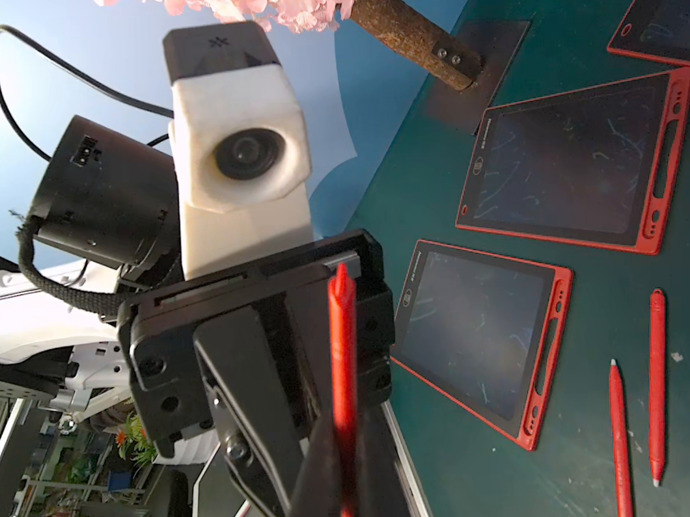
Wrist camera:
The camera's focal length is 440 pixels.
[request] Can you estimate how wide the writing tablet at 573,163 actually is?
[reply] Somewhere near 5.6 in.
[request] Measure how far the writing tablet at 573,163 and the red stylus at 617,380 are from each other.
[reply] Roughly 7.0 in.
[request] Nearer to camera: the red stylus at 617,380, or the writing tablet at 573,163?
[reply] The red stylus, it seems.
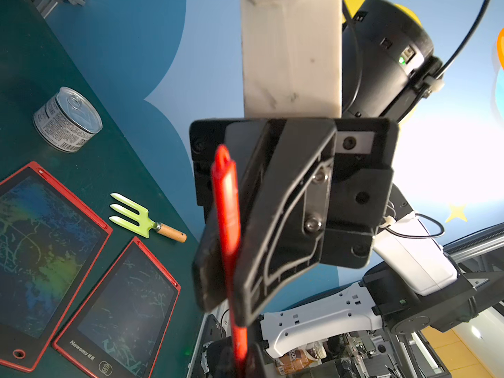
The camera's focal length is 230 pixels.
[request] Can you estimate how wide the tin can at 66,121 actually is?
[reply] Somewhere near 3.5 in.
